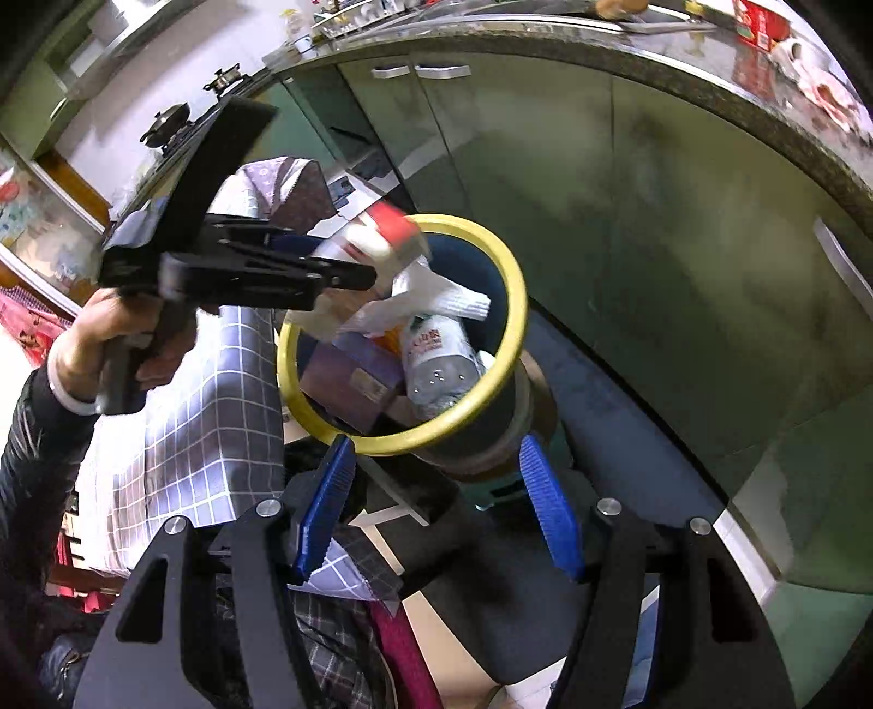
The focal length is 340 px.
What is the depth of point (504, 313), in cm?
27.6
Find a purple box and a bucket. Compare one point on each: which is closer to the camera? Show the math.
Purple box: pixel (353, 375), depth ≈ 27.2 cm
Bucket: pixel (468, 254), depth ≈ 30.4 cm
Comparison: 27.2 < 30.4
Closer: purple box
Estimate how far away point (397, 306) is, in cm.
28.5
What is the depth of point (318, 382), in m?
0.277
